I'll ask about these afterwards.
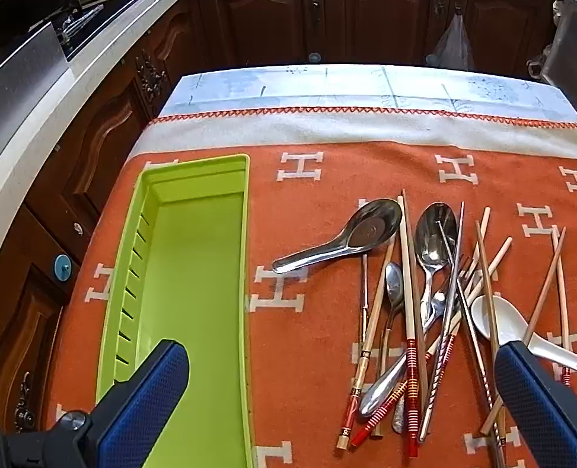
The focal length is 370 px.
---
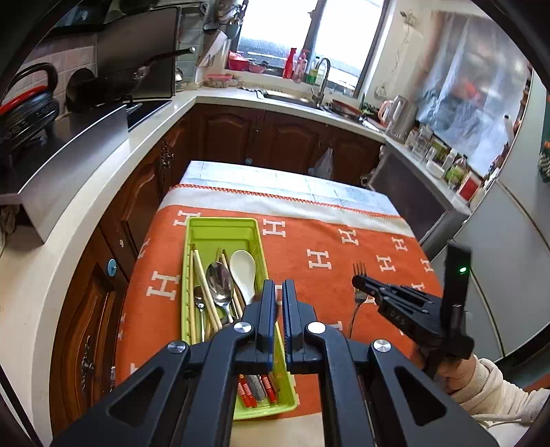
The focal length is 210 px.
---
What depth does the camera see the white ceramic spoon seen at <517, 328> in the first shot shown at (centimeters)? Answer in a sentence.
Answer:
I'd say 25.1cm.
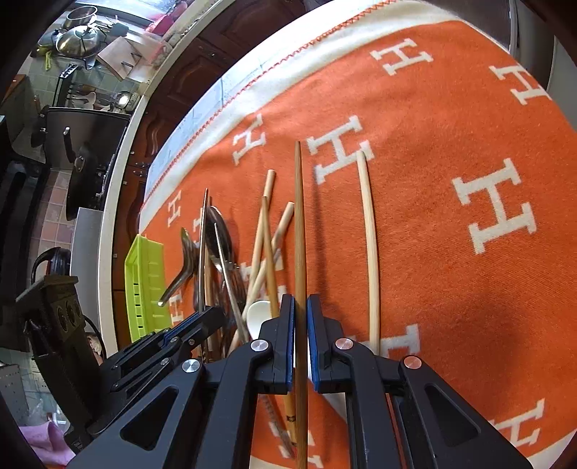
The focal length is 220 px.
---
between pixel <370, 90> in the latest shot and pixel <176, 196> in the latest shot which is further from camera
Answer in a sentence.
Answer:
That would be pixel <176, 196> in the latest shot.
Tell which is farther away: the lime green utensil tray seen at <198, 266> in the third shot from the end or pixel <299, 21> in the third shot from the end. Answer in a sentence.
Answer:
It's pixel <299, 21> in the third shot from the end.
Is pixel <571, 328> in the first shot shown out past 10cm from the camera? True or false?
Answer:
true
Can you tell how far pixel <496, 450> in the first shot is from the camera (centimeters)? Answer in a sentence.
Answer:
I'd say 20.0cm.
